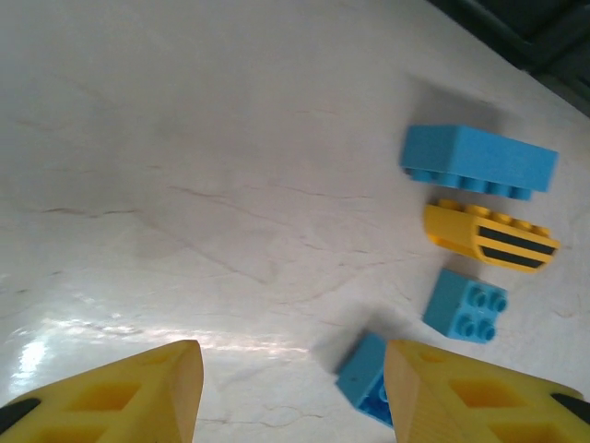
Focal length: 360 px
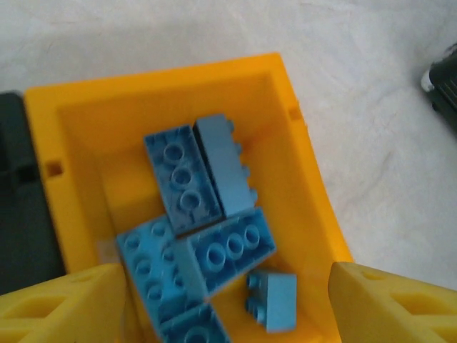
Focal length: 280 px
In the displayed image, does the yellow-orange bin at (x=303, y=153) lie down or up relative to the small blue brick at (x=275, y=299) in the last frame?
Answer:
up
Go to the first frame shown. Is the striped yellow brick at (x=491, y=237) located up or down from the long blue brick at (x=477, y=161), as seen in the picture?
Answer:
down
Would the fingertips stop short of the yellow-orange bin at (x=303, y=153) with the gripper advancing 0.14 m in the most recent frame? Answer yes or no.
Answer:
no
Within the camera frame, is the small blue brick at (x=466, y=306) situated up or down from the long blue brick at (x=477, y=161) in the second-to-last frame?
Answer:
down
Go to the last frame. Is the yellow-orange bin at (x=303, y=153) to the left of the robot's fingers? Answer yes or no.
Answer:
no
